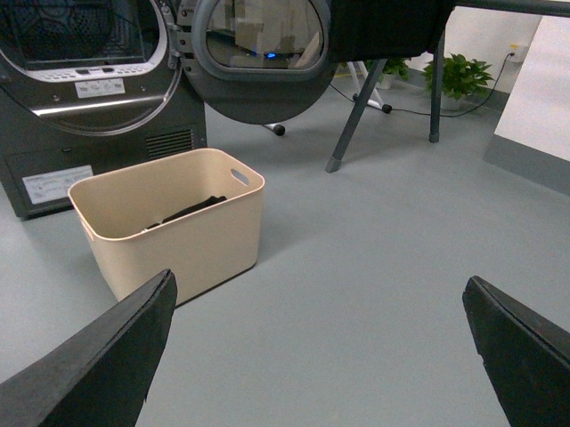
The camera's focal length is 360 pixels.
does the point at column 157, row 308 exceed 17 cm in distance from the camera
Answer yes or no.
no
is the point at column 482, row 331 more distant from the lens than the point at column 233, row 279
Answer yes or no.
no
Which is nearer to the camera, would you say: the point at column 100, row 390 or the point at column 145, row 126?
point at column 100, row 390
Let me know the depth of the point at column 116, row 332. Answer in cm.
7.2
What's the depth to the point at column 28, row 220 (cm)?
102.8
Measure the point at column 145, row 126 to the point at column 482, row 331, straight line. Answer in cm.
115.0
